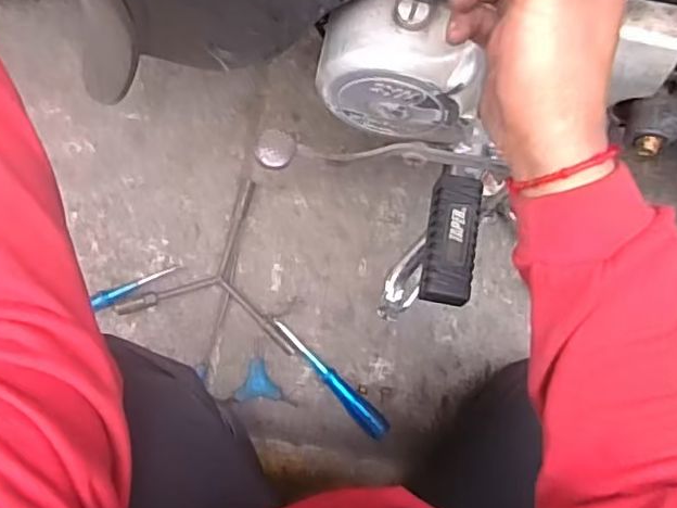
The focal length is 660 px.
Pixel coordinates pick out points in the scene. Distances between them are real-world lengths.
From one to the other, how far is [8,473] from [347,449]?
58.3 centimetres

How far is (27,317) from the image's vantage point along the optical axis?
31.8cm

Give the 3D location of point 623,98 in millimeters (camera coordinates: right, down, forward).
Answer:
(226, -123, 552)

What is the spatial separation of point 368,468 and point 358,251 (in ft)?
0.90

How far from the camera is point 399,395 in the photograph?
0.85m

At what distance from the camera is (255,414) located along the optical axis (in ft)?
2.63

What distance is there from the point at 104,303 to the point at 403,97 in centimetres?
46.2

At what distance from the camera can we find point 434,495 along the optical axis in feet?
2.55

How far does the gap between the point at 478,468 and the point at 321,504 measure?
298 millimetres

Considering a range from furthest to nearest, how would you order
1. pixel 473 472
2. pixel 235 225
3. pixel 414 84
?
pixel 235 225
pixel 473 472
pixel 414 84

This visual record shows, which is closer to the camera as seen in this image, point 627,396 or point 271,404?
point 627,396

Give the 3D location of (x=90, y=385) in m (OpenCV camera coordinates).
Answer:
(-0.124, 0.066, 0.318)

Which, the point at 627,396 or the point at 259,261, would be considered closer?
the point at 627,396

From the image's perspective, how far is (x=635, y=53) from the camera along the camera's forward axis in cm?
51.5

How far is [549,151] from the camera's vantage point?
332 millimetres

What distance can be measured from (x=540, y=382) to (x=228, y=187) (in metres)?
0.57

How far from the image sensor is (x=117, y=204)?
820 mm

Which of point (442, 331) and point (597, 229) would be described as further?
point (442, 331)

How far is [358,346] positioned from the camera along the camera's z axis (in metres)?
0.84

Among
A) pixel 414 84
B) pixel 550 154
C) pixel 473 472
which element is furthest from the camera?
pixel 473 472

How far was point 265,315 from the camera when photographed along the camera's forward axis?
82.8 centimetres

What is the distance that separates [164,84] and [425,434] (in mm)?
552

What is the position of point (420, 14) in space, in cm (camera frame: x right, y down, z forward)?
(5.7, -16.9, 48.3)
